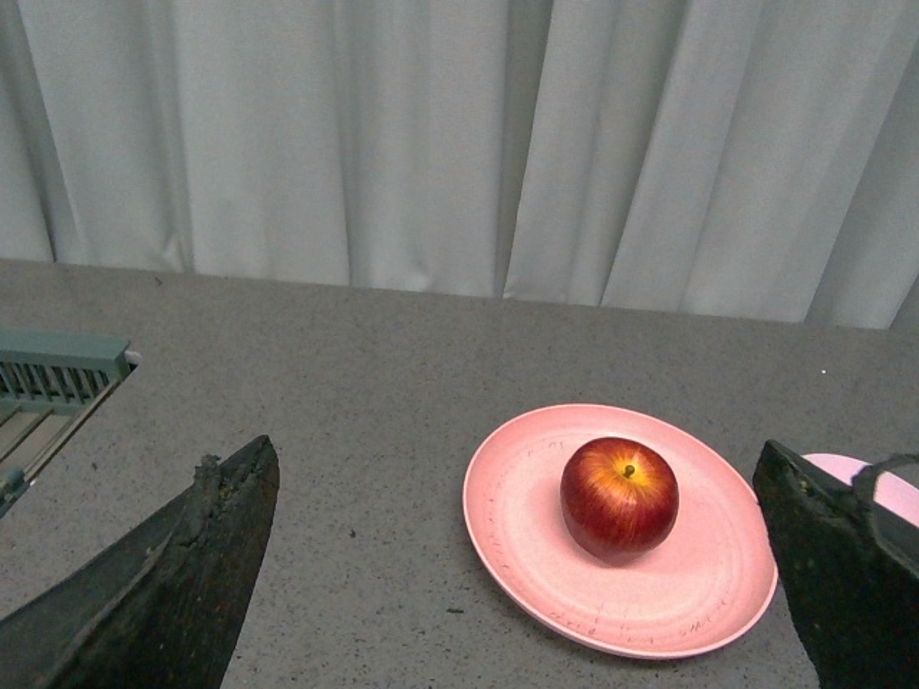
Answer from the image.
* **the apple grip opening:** 8 centimetres
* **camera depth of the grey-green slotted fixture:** 59 centimetres
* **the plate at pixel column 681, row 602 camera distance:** 38 centimetres
